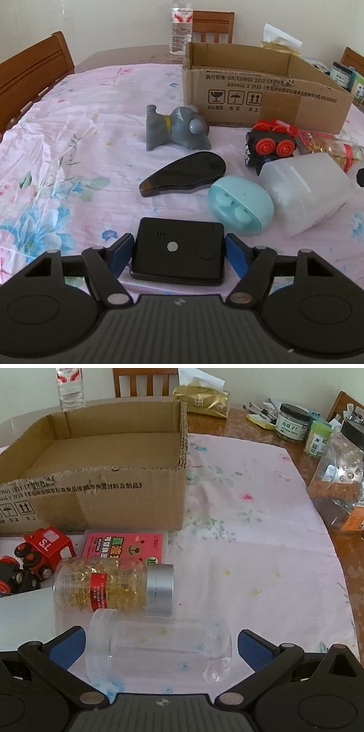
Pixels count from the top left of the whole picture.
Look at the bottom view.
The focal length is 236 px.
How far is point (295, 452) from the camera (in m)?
0.38
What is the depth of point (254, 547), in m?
0.24
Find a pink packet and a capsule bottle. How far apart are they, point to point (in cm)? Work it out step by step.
Pink packet: at (126, 547), depth ~ 22.3 cm
Capsule bottle: at (113, 587), depth ~ 16.4 cm
Difference in the image plane ~ 3.5 cm
Depth difference = 22.3 - 16.4 = 5.9 cm
Total distance = sqrt(difference in the image plane**2 + depth difference**2) = sqrt(3.5**2 + 5.9**2) = 6.9 cm
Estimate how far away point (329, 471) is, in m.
0.24
